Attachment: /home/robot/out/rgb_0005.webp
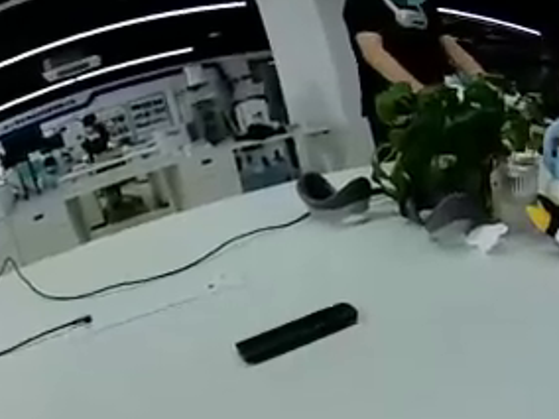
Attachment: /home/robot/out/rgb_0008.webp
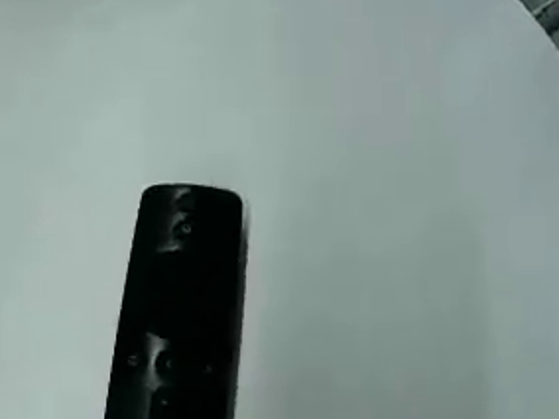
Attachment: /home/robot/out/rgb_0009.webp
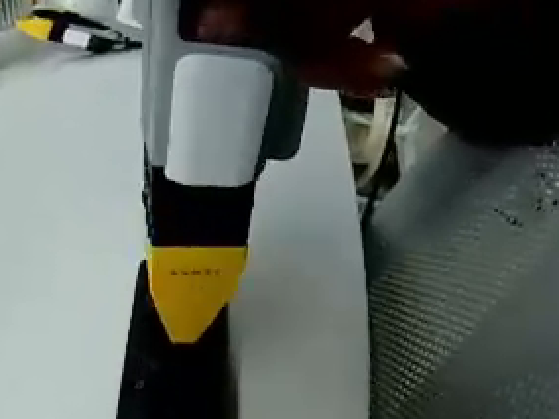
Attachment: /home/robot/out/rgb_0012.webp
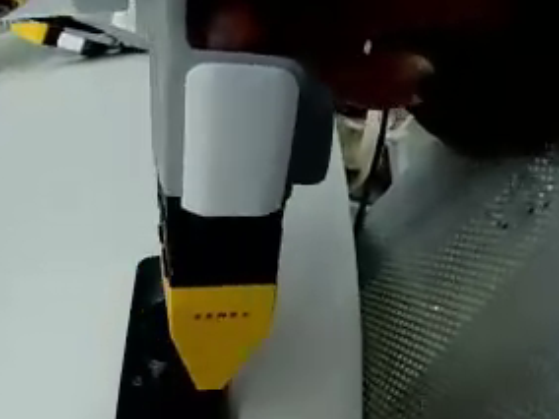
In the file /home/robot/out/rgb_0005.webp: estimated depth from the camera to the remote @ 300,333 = 0.5 m
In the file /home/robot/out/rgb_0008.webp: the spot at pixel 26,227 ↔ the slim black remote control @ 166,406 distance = 0.1 m
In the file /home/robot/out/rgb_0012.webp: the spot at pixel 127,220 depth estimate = 0.2 m
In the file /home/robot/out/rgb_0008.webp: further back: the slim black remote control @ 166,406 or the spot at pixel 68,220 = The spot at pixel 68,220
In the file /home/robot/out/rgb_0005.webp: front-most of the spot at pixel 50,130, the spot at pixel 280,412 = The spot at pixel 280,412
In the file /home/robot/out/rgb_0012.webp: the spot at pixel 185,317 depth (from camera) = 0.1 m
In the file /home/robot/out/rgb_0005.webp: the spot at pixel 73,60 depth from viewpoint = 4.0 m
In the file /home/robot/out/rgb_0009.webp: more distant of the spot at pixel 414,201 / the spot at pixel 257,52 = The spot at pixel 414,201
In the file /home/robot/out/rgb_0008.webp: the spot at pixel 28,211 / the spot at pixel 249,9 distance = 0.2 m
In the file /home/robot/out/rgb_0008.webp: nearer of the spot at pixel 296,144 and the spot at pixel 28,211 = The spot at pixel 28,211
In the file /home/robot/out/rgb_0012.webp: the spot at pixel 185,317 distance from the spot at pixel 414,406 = 0.1 m
